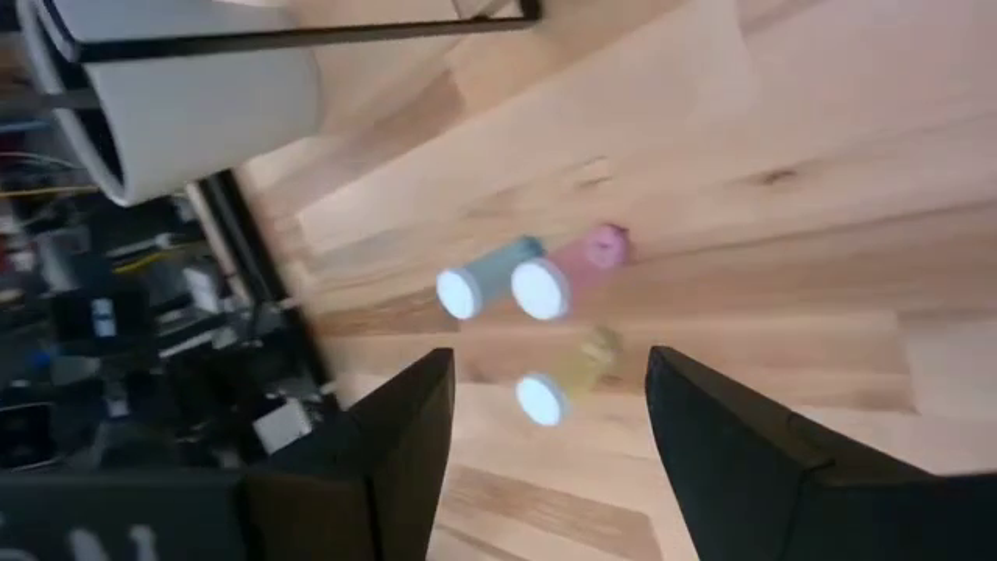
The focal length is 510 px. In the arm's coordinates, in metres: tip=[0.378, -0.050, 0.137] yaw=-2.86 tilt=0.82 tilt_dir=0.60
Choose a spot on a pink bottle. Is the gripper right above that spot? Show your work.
Pink bottle: at (552, 278)
Spot straight below the gripper: (800, 191)
Offset right in the image ≈ -0.063 m
Offset up in the image ≈ -0.038 m
Image right, in the arm's axes = (cos(yaw), sin(yaw)) = (cos(-2.86), sin(-2.86)) = (-0.961, -0.278)
Image up, in the arm's axes = (-sin(yaw), cos(yaw)) = (0.278, -0.961)
Move = offset right × image right + offset up × image up = -0.063 × (-0.961, -0.278) + (-0.038) × (0.278, -0.961) = (0.050, 0.054) m
Target = tip + move = (0.378, -0.050) + (0.050, 0.054) = (0.428, 0.004) m
Distance to move = √(0.050² + 0.054²) = 0.074 m
Lined up (within 0.02 m)? 0.074 ≥ 0.02, so no
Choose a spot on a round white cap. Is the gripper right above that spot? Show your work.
Round white cap: at (541, 398)
Spot straight below the gripper: (800, 191)
Offset right in the image ≈ -0.062 m
Offset up in the image ≈ -0.106 m
Image right, in the arm's axes = (cos(yaw), sin(yaw)) = (cos(-2.86), sin(-2.86)) = (-0.961, -0.278)
Image up, in the arm's axes = (-sin(yaw), cos(yaw)) = (0.278, -0.961)
Move = offset right × image right + offset up × image up = -0.062 × (-0.961, -0.278) + (-0.106) × (0.278, -0.961) = (0.030, 0.119) m
Target = tip + move = (0.378, -0.050) + (0.030, 0.119) = (0.408, 0.069) m
Distance to move = √(0.030² + 0.119²) = 0.123 m
Lined up (within 0.02 m)? 0.123 ≥ 0.02, so no
